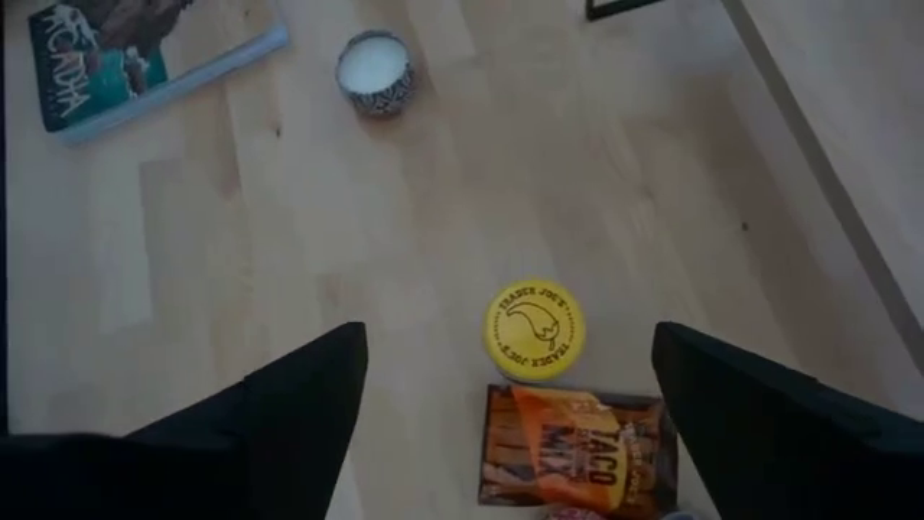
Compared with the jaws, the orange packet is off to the right.
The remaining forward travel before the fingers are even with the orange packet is 13.9 cm.
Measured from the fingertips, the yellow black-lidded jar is 11.4 cm away.
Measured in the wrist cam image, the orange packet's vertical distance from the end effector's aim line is 15.7 cm down.
